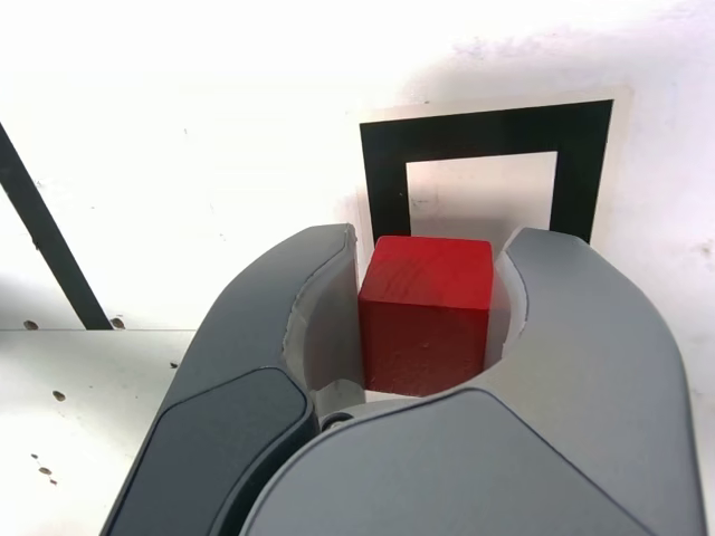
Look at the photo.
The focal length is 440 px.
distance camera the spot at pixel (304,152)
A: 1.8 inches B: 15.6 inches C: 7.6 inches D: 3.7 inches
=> C
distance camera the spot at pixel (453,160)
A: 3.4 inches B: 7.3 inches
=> B
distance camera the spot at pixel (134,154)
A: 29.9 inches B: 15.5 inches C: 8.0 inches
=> C
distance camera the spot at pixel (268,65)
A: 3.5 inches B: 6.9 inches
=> B
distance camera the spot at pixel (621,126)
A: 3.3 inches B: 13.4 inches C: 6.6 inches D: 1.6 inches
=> C
